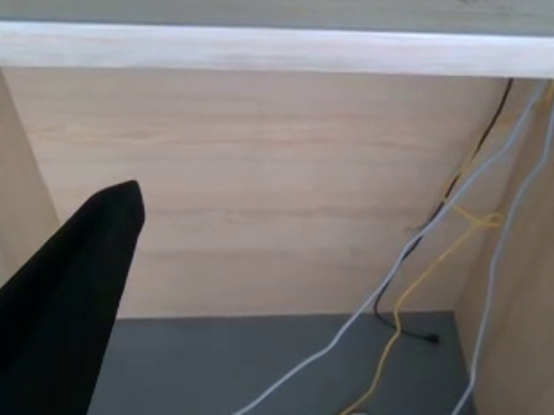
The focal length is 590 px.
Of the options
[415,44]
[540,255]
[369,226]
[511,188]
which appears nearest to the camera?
[415,44]

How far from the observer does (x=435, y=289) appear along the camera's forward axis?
1.137 m

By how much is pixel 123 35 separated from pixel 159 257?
0.871 meters

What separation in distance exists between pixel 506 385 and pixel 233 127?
0.608 m

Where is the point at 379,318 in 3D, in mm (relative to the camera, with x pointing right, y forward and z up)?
(209, 1179, -229)

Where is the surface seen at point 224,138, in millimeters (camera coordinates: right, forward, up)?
(-75, 869, 98)

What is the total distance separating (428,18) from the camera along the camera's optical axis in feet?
0.732

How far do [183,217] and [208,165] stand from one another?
0.126 metres

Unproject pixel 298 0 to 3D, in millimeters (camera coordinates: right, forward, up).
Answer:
(9, 229, 79)

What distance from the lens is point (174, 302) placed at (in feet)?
3.819

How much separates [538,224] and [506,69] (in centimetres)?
66.9

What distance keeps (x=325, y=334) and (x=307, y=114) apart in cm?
50.6

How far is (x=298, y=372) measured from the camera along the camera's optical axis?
1.117 meters

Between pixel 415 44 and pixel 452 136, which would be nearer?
pixel 415 44

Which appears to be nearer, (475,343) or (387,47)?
(387,47)

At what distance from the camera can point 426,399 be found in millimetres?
1081

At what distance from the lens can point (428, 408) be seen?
1.069 metres

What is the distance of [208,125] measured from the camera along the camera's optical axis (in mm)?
853

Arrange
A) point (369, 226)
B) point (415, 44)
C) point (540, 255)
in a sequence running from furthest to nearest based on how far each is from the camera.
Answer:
point (369, 226)
point (540, 255)
point (415, 44)

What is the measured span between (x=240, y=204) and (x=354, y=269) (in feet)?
0.884

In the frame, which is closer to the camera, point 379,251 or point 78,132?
point 78,132

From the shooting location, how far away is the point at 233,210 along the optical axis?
97.9 centimetres

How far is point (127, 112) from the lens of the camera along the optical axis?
2.741 feet
